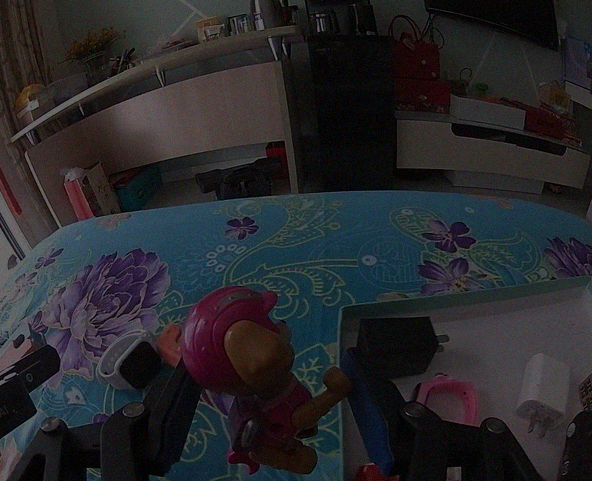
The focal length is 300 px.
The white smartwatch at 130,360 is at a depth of 19 centimeters.
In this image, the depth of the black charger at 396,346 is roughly 17 centimeters.
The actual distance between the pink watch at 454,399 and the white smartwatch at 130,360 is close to 25 centimeters.
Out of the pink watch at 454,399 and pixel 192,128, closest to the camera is the pink watch at 454,399.
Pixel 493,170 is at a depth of 118 centimeters.
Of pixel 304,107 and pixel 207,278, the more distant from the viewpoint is pixel 304,107.
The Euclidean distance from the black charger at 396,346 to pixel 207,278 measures 20 centimeters.
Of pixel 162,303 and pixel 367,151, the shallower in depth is pixel 162,303.
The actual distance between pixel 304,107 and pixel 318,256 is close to 127 centimeters.
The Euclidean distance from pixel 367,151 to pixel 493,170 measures 66 centimeters.
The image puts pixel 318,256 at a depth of 30 centimeters.
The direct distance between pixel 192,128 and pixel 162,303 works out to 130 centimeters.
